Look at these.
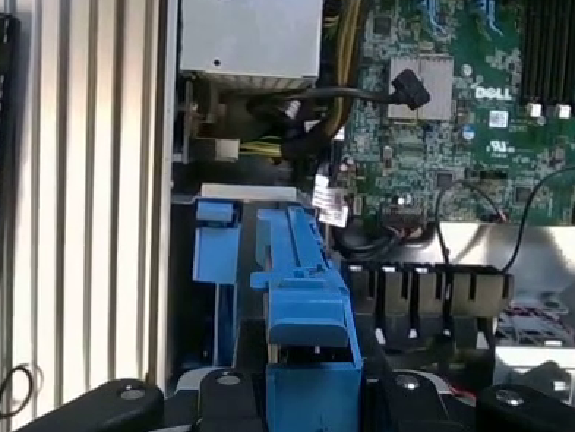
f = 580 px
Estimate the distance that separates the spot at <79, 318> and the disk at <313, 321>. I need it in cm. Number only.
36.6
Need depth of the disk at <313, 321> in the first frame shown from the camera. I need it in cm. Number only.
11.8
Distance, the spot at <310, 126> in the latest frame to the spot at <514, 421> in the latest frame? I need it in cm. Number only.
27.6
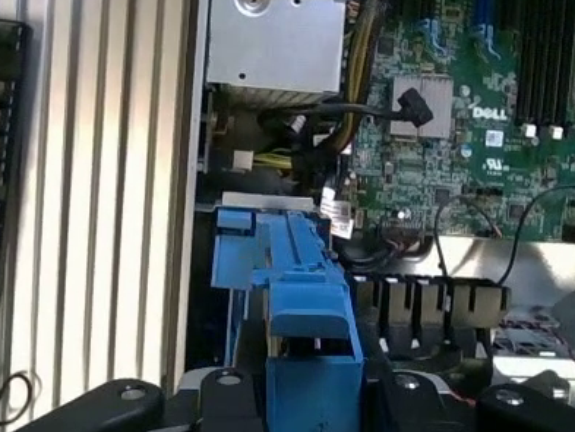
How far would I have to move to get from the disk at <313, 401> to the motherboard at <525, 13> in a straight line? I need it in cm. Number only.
39.7
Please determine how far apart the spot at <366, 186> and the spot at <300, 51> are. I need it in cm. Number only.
18.1
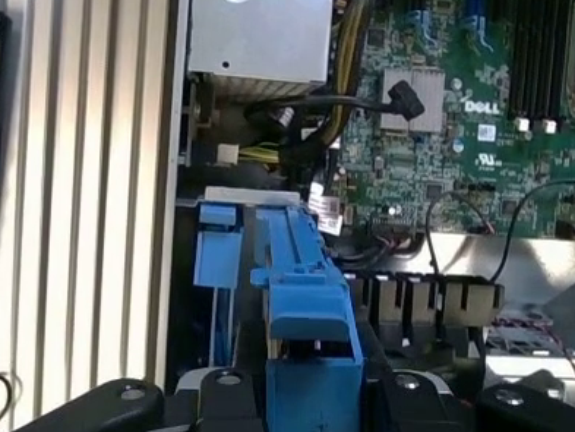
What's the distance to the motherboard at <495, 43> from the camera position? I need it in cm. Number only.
41.9
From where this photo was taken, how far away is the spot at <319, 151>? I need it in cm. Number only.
34.8
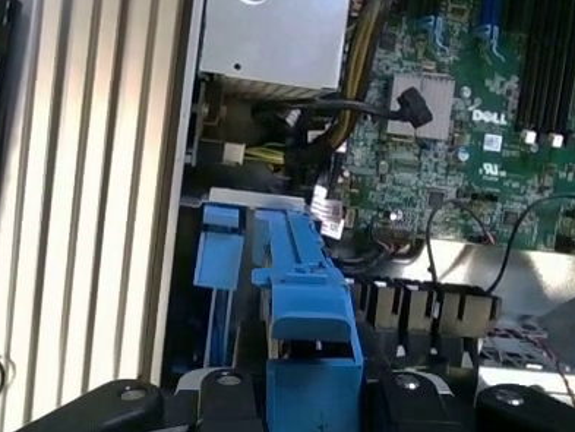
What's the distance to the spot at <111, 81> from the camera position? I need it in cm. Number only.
40.7
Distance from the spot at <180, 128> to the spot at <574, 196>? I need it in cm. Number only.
31.8
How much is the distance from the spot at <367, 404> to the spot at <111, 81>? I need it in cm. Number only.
34.8
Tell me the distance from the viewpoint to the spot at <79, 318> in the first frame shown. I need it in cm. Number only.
43.9
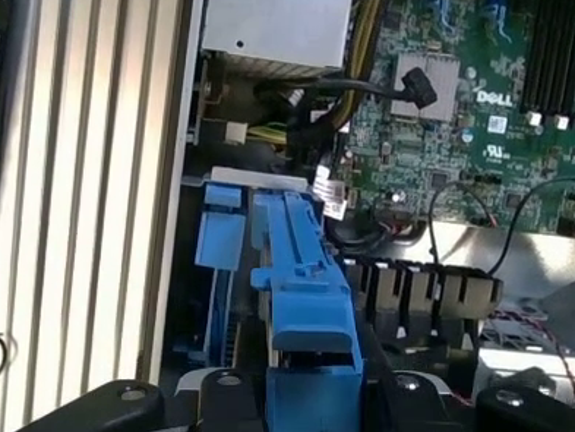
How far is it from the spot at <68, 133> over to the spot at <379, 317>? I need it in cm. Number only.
25.2
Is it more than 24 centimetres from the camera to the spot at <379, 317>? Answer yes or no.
yes
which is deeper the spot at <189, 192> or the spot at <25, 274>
spot at <25, 274>
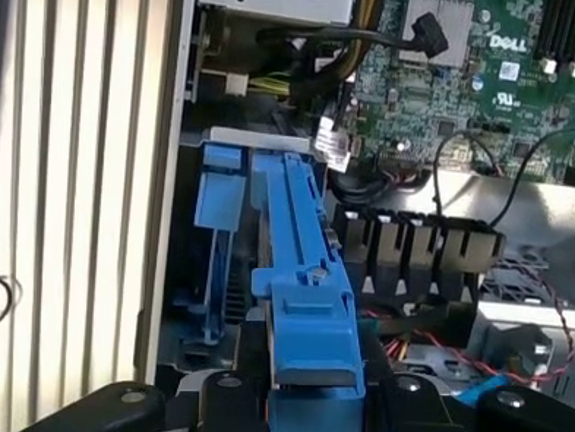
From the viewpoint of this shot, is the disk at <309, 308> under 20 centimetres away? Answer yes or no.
yes
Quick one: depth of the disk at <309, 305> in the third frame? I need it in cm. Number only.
12.3
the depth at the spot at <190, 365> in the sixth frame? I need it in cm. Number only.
29.6
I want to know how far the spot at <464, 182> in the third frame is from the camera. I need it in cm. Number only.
43.1
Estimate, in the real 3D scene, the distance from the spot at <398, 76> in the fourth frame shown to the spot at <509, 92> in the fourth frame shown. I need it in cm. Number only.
8.7
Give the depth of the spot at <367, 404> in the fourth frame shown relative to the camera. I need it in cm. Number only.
12.2
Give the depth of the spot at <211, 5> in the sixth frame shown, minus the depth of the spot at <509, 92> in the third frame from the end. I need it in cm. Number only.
-18.4
